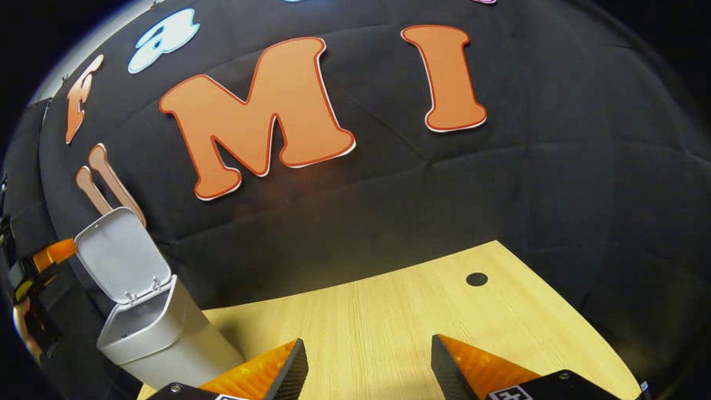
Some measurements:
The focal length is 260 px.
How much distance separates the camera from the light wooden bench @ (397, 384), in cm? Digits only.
31.5
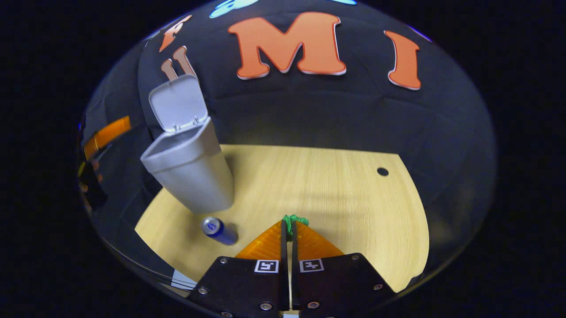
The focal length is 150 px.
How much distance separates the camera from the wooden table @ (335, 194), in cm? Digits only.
34.6
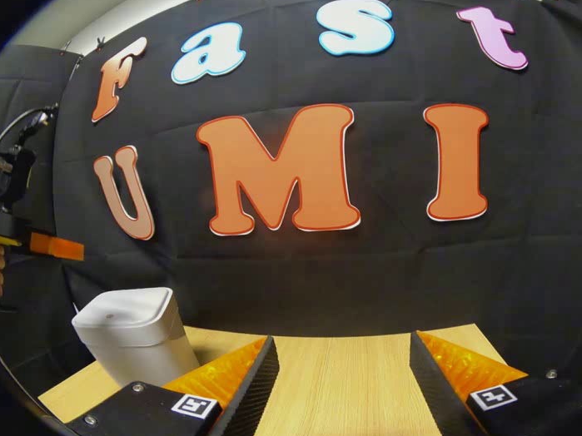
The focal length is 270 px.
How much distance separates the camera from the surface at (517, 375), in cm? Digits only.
6.2
